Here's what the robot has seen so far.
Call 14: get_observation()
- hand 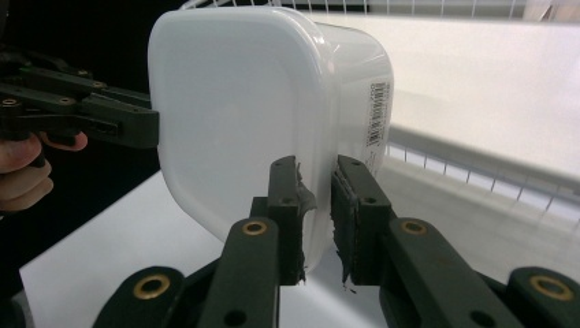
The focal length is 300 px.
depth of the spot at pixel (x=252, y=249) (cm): 6.2
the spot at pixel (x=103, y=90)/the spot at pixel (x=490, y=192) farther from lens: spot at pixel (x=490, y=192)
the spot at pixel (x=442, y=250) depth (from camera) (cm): 6.2
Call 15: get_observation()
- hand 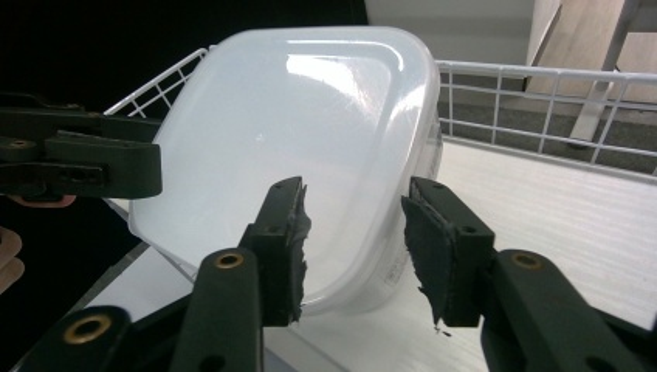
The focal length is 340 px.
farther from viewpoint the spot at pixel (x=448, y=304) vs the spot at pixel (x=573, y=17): spot at pixel (x=573, y=17)
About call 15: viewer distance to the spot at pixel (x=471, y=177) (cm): 19.5
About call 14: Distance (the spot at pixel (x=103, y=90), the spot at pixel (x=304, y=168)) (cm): 15.0
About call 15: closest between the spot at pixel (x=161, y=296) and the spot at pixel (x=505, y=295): spot at pixel (x=505, y=295)
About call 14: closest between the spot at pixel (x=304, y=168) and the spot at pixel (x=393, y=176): spot at pixel (x=304, y=168)
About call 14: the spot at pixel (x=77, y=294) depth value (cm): 38.7
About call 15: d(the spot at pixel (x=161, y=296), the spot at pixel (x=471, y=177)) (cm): 42.4
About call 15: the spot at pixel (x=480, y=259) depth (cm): 7.2
